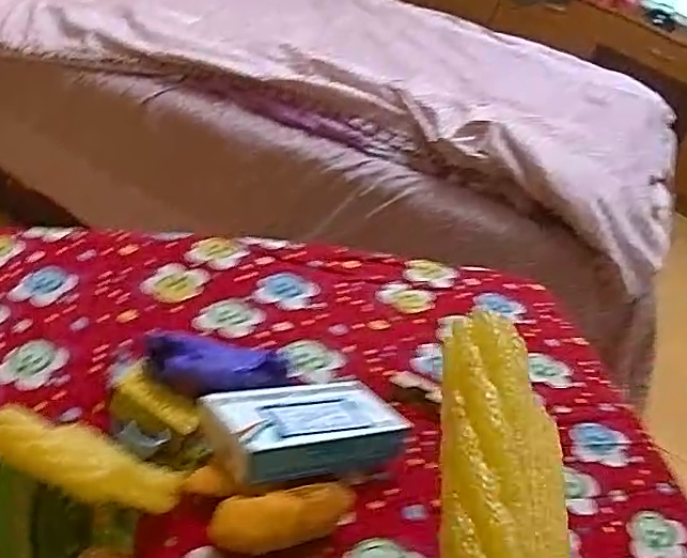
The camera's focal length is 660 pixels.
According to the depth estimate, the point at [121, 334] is 0.37 m from the camera.
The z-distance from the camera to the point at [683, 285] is 2.18 m.
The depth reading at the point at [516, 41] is 2.32 m.
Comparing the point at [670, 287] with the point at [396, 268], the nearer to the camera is the point at [396, 268].
